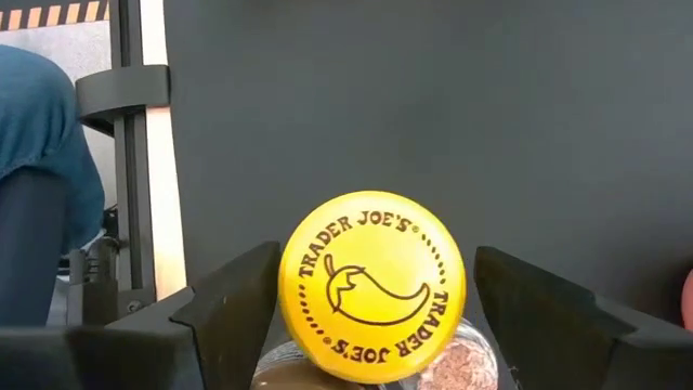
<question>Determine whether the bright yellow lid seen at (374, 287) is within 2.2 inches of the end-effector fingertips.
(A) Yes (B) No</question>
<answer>(A)</answer>
